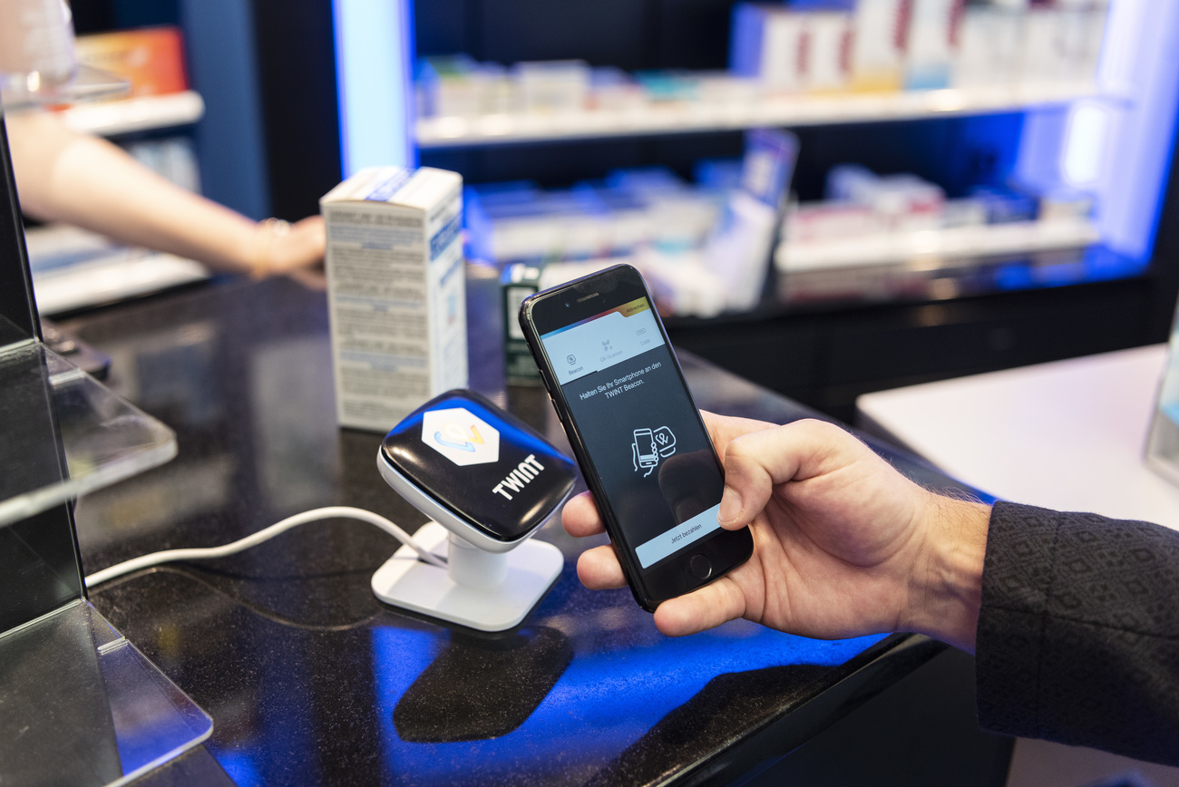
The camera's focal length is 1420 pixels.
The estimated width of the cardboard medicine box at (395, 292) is 66 mm.
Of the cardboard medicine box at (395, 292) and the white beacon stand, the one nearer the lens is the white beacon stand.
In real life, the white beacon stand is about 96 mm long.
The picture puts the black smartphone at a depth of 579 mm.
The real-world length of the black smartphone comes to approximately 134 mm.
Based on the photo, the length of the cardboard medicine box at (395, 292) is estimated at 128 mm.
